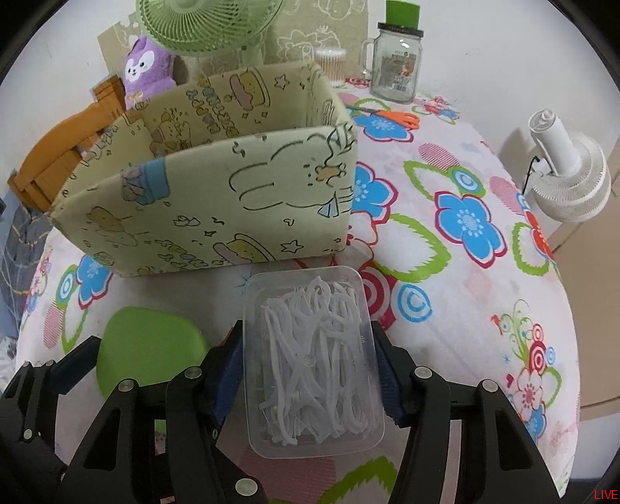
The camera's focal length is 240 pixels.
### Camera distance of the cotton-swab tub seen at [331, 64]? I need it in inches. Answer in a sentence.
In this image, the depth of the cotton-swab tub seen at [331, 64] is roughly 11.9 in.

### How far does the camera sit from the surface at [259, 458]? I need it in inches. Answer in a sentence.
The surface at [259, 458] sits 4.1 in from the camera.

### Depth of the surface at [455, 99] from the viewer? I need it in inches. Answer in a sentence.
Judging by eye, the surface at [455, 99] is 15.0 in from the camera.

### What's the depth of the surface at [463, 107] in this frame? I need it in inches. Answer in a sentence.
In camera coordinates, the surface at [463, 107] has a depth of 15.5 in.

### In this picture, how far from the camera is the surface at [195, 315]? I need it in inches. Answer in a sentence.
The estimated depth of the surface at [195, 315] from the camera is 5.9 in.

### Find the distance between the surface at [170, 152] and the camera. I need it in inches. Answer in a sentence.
Along the camera's viewing axis, the surface at [170, 152] is 8.3 in out.

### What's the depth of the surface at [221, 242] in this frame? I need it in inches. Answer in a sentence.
The surface at [221, 242] sits 5.1 in from the camera.

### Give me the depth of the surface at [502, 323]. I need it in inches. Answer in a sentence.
The surface at [502, 323] is at a depth of 5.2 in.

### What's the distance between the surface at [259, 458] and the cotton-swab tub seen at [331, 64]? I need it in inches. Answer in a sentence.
The distance separating the surface at [259, 458] and the cotton-swab tub seen at [331, 64] is roughly 19.9 in.

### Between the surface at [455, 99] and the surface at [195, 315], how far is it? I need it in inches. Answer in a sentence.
distance from the surface at [195, 315] to the surface at [455, 99] is roughly 25.5 in

